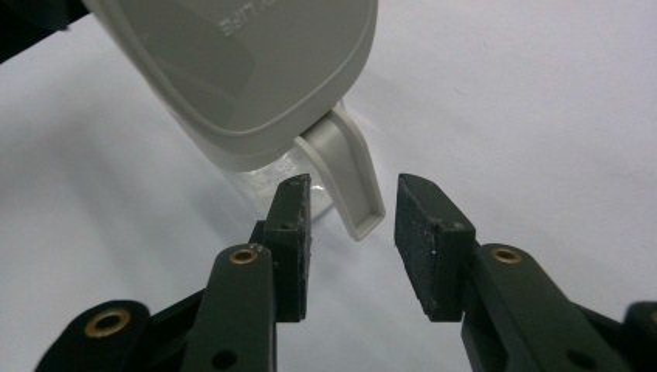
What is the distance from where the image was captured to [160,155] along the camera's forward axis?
0.274 metres

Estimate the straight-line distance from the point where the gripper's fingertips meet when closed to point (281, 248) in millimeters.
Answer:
42

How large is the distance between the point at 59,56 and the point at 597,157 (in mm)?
555

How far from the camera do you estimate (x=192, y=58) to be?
0.267ft

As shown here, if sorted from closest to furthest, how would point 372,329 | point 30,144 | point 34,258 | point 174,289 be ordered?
point 372,329, point 174,289, point 34,258, point 30,144

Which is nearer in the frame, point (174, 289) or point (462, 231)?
point (462, 231)

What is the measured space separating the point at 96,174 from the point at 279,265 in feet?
0.904

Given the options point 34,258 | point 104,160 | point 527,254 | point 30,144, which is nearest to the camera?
point 527,254

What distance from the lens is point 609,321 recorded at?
6.2 centimetres

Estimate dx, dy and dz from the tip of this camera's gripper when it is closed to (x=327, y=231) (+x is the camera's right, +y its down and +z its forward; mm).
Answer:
(-9, 21, 90)

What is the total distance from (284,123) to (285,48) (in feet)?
0.080

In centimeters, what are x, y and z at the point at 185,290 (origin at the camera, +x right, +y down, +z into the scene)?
(-8.6, 6.4, 20.3)

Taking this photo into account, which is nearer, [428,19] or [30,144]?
[428,19]

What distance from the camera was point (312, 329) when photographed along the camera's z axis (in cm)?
17.4

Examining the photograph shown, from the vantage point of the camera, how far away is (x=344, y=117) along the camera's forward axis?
0.127 meters

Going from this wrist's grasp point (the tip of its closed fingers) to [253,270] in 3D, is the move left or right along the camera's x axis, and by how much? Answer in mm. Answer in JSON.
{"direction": "left", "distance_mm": 24}

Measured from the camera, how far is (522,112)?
0.215 metres

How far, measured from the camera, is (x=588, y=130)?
0.197 m

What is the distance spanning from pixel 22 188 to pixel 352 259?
0.993 ft

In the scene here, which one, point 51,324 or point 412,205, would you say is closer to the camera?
point 412,205

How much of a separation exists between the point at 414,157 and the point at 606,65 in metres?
0.141

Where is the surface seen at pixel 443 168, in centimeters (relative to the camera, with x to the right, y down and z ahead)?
(7.1, -1.1, 20.6)

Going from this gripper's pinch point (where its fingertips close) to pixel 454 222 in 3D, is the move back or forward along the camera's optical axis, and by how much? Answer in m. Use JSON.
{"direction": "back", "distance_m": 0.037}

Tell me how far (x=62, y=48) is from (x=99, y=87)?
139 mm

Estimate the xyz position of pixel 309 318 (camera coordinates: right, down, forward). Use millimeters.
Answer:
(-10, 70, 177)

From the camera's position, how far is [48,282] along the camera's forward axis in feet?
0.758

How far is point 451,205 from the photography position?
8.4cm
